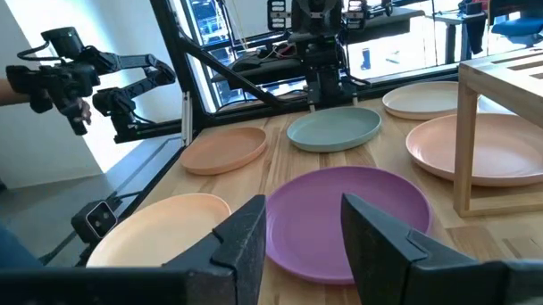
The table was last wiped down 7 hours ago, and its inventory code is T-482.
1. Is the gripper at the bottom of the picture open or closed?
The gripper is open, with a gap between its two fingers.
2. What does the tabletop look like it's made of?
Light-coloured wood.
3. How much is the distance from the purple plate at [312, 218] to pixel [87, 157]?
337.8 cm
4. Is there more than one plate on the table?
Yes, there are several plates on the table.
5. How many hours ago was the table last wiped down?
The table was last wiped down 7 hours ago.
